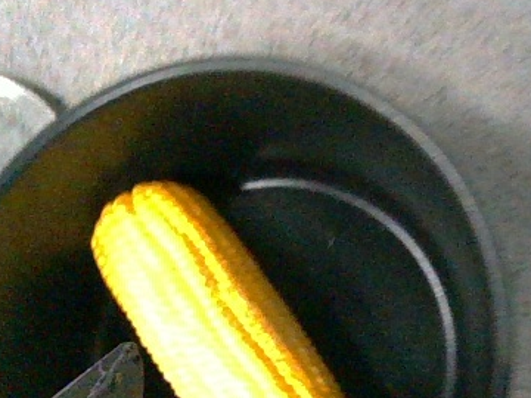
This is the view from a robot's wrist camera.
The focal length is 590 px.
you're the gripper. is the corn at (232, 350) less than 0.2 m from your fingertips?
yes
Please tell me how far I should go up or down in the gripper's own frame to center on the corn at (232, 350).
0.062 m down
